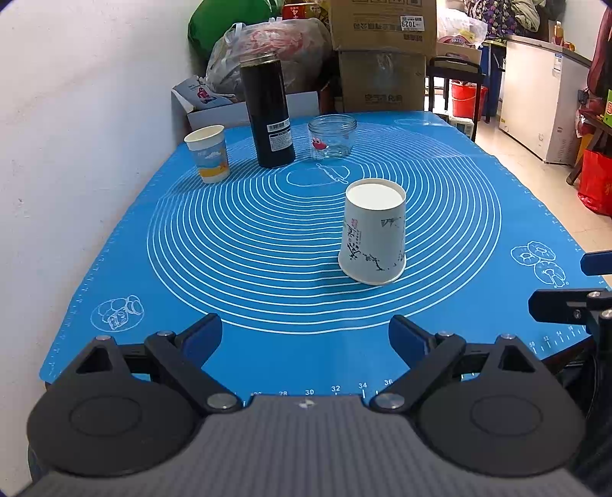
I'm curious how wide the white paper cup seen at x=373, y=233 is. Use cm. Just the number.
5.5
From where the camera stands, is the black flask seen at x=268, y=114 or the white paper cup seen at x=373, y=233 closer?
white paper cup
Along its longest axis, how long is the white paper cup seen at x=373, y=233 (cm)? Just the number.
9.8
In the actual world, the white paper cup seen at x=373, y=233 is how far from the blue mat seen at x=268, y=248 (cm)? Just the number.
13.1
